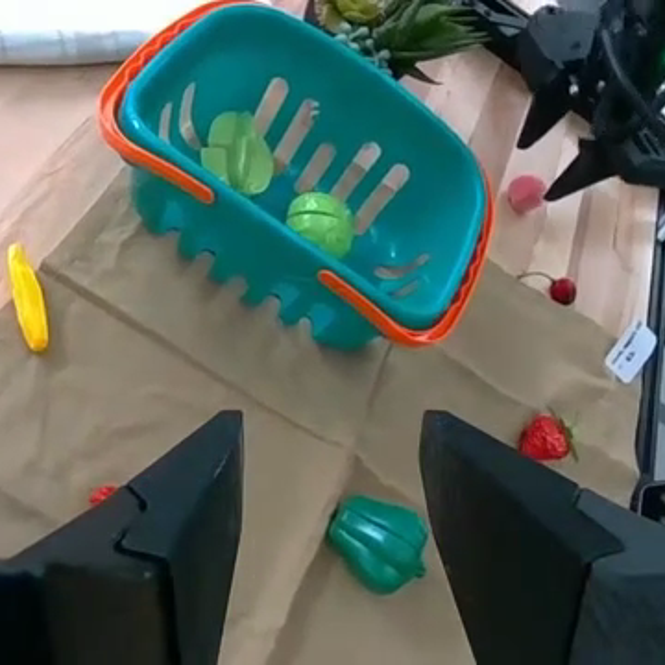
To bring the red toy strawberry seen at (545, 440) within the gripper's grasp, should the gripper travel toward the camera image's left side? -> no
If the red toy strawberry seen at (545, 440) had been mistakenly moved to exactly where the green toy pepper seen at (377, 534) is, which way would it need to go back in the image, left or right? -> right
